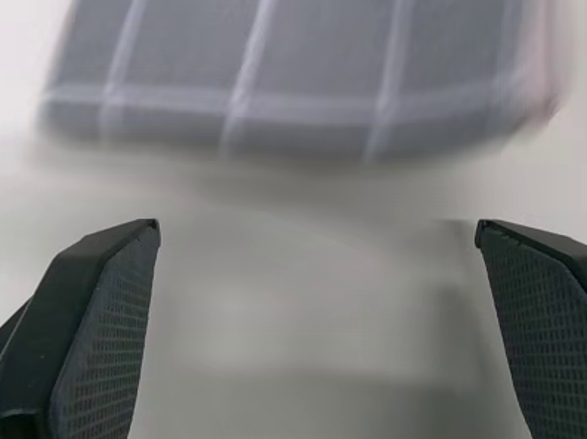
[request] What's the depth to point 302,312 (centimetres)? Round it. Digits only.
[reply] 11
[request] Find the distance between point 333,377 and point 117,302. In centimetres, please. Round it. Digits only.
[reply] 4
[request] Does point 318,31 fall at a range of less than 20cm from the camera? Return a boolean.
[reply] True
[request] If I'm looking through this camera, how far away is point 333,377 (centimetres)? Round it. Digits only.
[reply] 10
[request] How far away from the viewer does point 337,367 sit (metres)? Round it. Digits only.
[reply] 0.11
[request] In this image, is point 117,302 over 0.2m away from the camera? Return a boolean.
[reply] False
